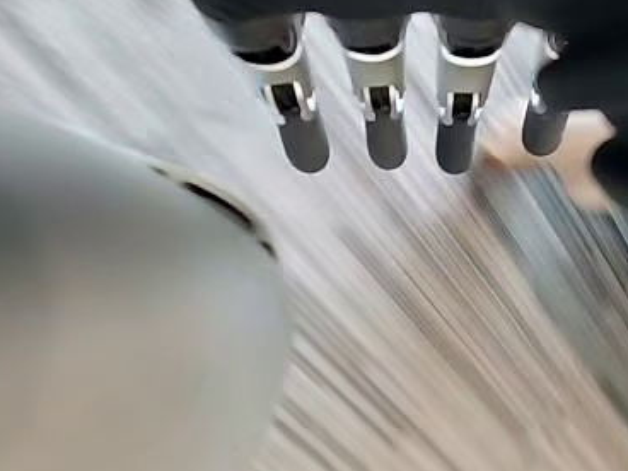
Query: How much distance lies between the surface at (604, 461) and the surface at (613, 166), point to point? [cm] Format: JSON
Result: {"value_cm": 101.0}
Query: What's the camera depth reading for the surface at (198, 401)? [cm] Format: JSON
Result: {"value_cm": 23.5}
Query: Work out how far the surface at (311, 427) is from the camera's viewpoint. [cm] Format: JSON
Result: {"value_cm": 71.3}
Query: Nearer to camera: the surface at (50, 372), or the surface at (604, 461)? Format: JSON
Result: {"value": "surface at (50, 372)"}
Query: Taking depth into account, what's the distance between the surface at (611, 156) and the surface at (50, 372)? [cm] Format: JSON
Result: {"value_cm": 16.8}
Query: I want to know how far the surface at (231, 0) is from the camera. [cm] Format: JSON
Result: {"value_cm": 9.5}
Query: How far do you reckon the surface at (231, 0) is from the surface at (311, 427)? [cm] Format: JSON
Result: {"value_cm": 68.4}
